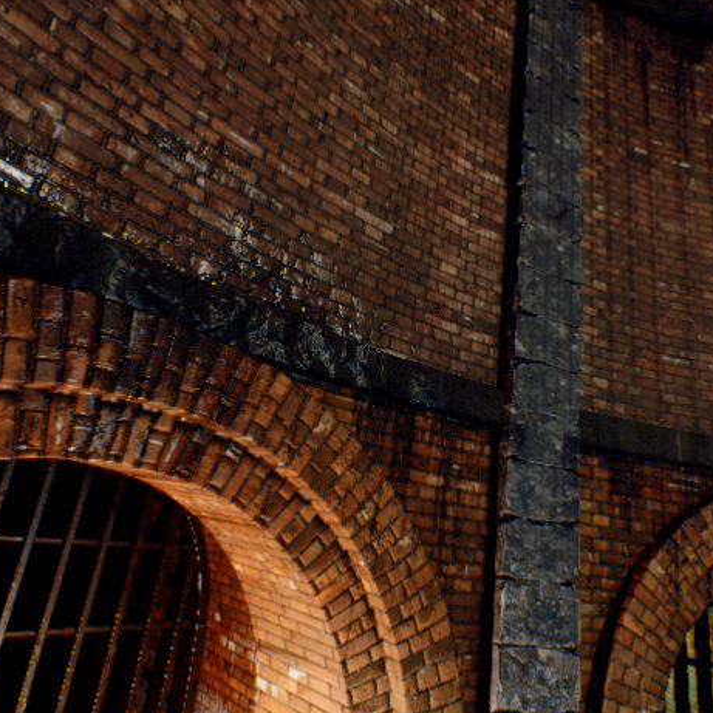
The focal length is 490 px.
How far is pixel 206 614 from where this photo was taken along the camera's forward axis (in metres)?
5.11

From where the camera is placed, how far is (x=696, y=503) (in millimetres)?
4012

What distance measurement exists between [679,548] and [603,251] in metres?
2.59

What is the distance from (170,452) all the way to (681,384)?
4268 mm

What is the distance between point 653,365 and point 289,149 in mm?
3581

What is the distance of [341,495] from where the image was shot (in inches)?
110

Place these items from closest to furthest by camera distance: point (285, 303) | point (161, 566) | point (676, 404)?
1. point (285, 303)
2. point (676, 404)
3. point (161, 566)

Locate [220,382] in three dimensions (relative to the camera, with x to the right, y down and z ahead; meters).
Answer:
(-0.66, 0.13, 2.46)

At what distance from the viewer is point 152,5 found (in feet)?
8.44

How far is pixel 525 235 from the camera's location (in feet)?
13.0

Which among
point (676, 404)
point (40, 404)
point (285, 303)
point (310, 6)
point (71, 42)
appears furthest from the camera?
point (676, 404)

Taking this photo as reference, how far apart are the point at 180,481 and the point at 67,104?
1.80 metres

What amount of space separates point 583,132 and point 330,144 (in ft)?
9.76

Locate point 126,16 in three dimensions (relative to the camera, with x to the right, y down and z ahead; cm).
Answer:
(-112, -167, 246)

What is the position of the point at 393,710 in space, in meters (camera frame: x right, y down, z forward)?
(0.22, 2.06, 2.88)

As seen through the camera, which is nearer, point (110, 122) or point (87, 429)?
point (87, 429)

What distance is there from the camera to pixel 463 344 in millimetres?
3703

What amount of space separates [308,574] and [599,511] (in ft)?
7.97

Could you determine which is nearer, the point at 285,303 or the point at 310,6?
the point at 285,303

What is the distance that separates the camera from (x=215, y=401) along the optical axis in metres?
2.44

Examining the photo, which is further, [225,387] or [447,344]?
[447,344]

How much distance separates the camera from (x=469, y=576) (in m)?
3.31

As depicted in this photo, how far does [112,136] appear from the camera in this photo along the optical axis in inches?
92.7
